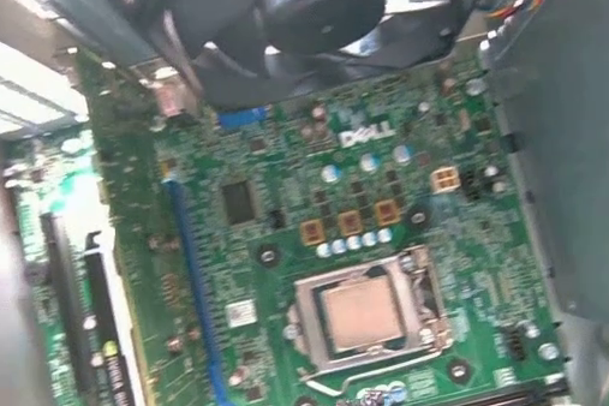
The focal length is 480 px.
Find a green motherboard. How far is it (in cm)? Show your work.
Position in the image: (320, 249)
Edge pixels: (34, 296), (512, 178)
Size in the image = sqrt((512 - 34)^2 + (296 - 178)^2) = 492 px
Physical size ≈ 24.3 cm
Depth = focal length * physical size / size in the image = 480 * 24.3 / 492 = 23.7 cm
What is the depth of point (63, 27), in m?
0.162
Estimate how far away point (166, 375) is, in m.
0.174
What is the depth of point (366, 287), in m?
0.224
